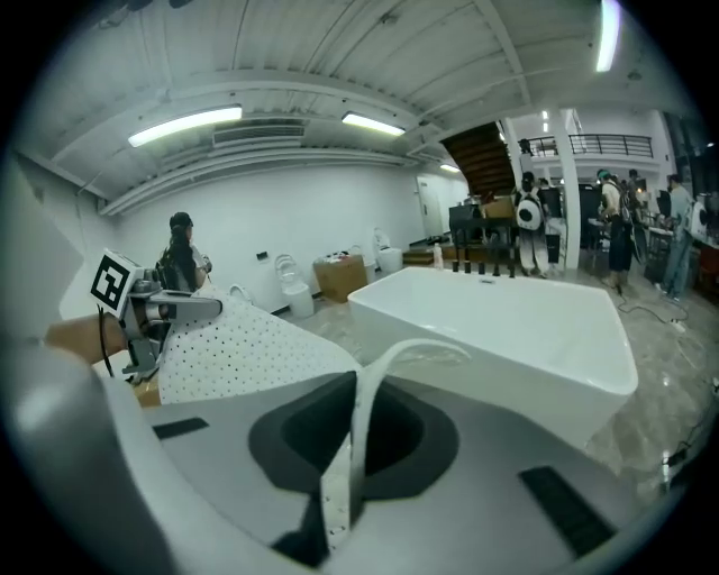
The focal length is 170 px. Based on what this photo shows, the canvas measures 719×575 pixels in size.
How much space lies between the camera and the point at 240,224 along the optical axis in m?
2.312

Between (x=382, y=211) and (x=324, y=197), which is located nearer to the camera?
(x=324, y=197)

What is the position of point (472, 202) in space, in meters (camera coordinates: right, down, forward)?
(2.670, -2.073, 3.495)

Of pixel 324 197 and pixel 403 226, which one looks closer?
pixel 324 197

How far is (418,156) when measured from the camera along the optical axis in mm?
3429

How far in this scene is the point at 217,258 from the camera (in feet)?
7.175

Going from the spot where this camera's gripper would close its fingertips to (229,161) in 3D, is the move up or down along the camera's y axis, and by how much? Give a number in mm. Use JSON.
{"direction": "up", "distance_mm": 1830}

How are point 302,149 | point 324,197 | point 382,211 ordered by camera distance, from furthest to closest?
point 382,211, point 324,197, point 302,149

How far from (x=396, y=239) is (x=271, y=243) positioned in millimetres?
2948

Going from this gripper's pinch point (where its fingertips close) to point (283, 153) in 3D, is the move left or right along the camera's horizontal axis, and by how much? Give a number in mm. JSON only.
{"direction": "left", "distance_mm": 1205}

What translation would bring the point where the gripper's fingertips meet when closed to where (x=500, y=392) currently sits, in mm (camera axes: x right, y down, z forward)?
(523, 345, 366)

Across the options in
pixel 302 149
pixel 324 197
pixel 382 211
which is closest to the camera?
pixel 302 149

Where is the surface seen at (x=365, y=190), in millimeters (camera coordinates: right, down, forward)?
(48, -2182, 3518)

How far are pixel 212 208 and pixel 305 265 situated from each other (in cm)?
186.0

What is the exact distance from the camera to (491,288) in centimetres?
90.0

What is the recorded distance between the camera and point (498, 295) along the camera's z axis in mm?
816

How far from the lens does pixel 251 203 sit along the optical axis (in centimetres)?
234.1

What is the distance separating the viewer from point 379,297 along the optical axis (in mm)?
1212

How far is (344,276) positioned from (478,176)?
4.212m

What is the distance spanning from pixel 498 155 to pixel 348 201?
352.6 centimetres

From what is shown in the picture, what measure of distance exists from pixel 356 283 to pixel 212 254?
2401 millimetres

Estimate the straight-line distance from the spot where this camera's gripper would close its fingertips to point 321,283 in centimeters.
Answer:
306.6

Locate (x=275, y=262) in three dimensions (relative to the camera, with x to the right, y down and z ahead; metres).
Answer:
(-1.447, -0.410, 2.601)

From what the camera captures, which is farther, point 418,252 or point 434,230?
point 434,230

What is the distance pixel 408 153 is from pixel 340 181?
1.709 m

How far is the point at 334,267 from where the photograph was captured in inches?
99.03

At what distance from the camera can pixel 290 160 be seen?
2.435 metres
